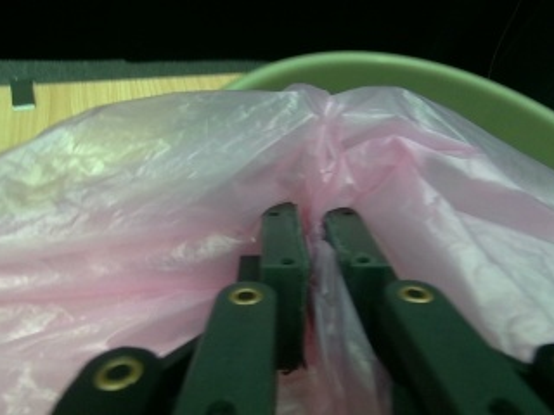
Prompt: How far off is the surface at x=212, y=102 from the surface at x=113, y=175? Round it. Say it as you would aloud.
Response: Four centimetres

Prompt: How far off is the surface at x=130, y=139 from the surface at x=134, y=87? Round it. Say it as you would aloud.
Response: Thirty-eight centimetres

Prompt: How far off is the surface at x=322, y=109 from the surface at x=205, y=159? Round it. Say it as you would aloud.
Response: Four centimetres

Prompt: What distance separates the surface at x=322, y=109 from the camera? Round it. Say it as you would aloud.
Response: Eleven centimetres

